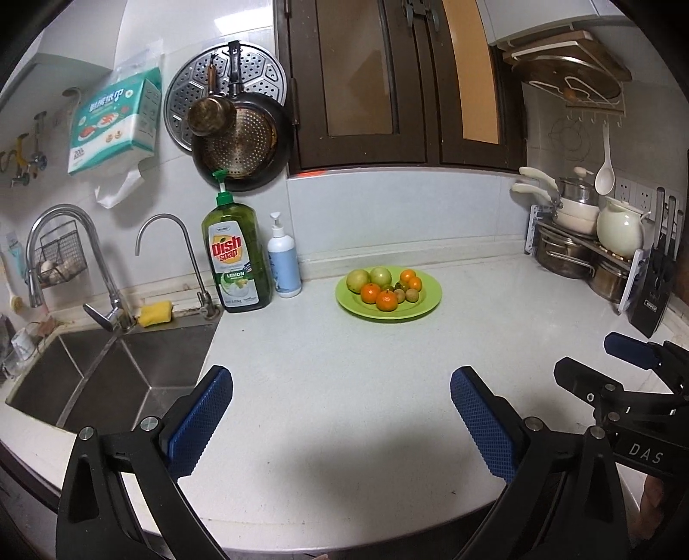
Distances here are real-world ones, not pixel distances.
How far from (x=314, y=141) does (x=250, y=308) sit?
431 mm

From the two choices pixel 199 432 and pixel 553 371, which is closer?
pixel 199 432

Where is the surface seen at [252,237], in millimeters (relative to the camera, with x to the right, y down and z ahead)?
(-173, -108, 492)

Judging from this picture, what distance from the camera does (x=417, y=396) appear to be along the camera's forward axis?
32.3cm

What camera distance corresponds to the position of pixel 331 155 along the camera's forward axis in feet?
1.978

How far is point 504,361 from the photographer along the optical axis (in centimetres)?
35.2

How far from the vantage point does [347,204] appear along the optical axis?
23.72 inches

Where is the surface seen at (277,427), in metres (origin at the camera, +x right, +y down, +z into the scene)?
(-0.079, 0.170, 0.296)

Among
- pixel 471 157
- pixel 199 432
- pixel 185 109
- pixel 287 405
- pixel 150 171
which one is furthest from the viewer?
pixel 471 157

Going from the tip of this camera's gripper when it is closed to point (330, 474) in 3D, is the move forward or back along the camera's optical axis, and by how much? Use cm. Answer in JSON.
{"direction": "forward", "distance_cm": 10.6}

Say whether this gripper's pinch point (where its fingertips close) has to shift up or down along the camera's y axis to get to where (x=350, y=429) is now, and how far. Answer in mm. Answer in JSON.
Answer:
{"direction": "down", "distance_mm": 130}

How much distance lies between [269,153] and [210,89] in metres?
0.211

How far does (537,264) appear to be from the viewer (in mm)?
655

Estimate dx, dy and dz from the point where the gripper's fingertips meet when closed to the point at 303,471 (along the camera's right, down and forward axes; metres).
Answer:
(-0.041, 0.161, 0.109)

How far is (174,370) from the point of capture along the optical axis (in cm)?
58.7

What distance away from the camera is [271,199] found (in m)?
0.569

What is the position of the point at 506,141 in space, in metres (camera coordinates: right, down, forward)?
(0.530, -0.484, 0.623)

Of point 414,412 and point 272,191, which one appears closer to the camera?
point 414,412

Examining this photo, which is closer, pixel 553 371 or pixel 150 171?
pixel 553 371

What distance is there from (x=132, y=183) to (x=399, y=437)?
686mm

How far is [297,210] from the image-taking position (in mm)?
592

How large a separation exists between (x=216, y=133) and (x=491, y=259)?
78.9cm

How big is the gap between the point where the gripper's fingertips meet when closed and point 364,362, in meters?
0.274

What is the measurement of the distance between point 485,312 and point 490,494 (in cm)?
36.4

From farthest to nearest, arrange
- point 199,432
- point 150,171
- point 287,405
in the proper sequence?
point 150,171, point 287,405, point 199,432

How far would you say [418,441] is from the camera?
0.864 ft

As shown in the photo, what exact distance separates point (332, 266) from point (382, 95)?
0.486 metres
